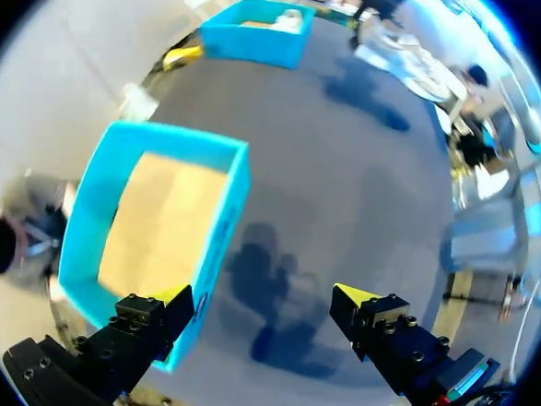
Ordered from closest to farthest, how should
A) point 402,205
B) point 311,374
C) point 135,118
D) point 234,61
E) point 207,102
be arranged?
point 311,374 < point 402,205 < point 207,102 < point 234,61 < point 135,118

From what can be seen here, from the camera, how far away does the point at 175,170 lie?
0.395 m

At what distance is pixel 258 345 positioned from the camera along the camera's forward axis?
1.054 ft

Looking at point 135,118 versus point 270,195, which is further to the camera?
point 135,118

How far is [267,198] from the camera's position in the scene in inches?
15.67

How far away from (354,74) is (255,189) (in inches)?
22.06

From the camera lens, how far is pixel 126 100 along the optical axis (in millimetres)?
1067

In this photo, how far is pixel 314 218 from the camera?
0.395m

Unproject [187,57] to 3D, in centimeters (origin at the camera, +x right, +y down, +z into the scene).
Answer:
(-80.8, -147.8, 142.4)

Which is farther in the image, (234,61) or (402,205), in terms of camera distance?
(234,61)

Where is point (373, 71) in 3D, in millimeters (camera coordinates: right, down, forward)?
(410, -523, 560)

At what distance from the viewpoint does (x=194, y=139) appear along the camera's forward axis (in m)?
0.281

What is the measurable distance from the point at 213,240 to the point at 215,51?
2.006ft

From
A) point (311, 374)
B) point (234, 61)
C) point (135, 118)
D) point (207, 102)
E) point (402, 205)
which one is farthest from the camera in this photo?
point (135, 118)

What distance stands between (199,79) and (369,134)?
516mm

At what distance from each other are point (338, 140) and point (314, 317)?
411 mm

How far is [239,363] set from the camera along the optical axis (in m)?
0.307

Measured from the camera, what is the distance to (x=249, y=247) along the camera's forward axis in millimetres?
371

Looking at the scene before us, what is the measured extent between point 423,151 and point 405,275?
1.296ft

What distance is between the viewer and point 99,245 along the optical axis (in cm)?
31.4

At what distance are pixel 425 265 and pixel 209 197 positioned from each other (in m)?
0.574

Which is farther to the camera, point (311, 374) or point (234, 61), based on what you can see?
point (234, 61)

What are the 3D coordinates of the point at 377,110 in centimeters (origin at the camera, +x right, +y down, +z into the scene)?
(33.6, -29.4, 49.6)
